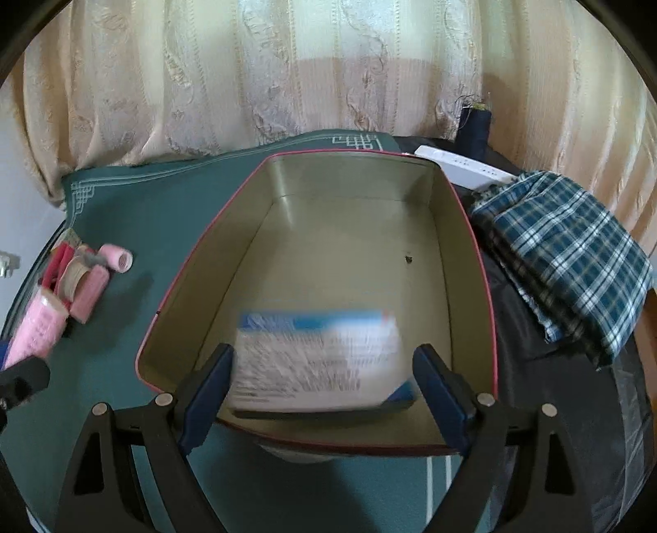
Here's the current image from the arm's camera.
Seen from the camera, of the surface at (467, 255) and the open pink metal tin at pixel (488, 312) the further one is the surface at (467, 255).
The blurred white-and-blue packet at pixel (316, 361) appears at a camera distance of 10.3 cm.
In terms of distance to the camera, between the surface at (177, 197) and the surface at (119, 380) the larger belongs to the surface at (177, 197).
